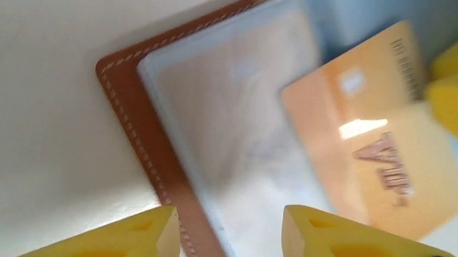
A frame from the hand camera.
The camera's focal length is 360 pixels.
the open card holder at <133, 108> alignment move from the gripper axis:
32 mm to the left; 13 mm up
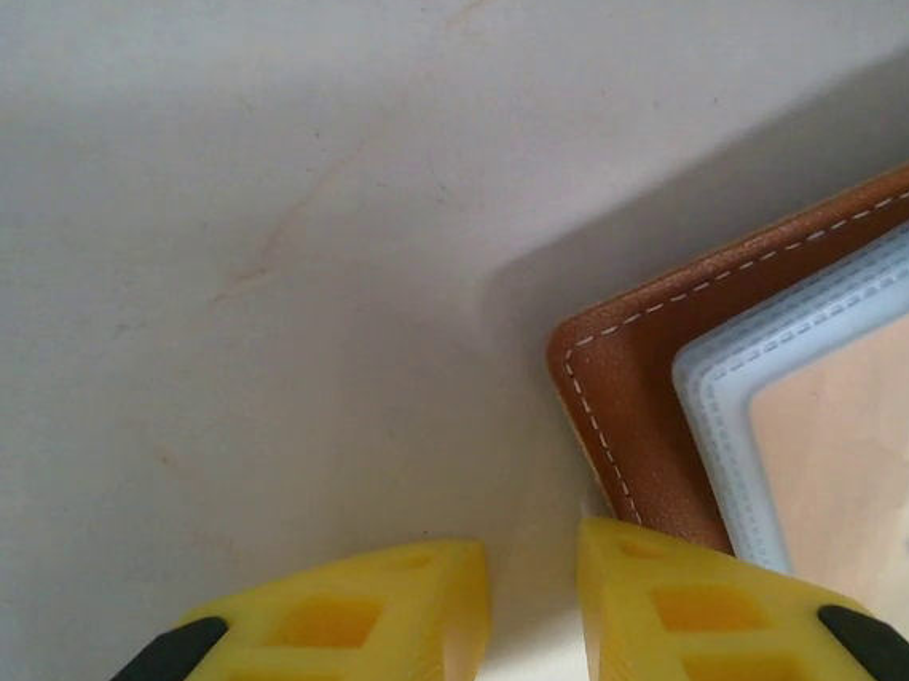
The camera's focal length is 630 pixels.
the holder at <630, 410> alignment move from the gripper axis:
14 mm to the right; 24 mm up
